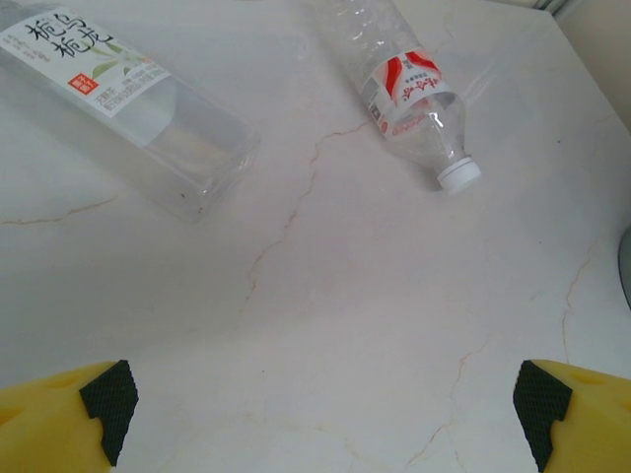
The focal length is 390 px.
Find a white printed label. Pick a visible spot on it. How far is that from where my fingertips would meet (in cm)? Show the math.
Where the fingertips would meet: pixel (322, 380), depth ≈ 9.4 cm
White printed label: pixel (408, 78), depth ≈ 30.9 cm
Ahead = object depth − fingertip depth = 30.9 − 9.4 = 21.5 cm
Right of the fingertips ≈ 7.3 cm
Down from the fingertips ≈ -16.1 cm
Total distance = √(ahead² + right² + down²) = √(21.5² + 7.3² + (-16.1)²) = 27.8 cm
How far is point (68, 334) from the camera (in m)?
0.210
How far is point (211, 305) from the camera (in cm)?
24.2
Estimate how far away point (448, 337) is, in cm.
28.9
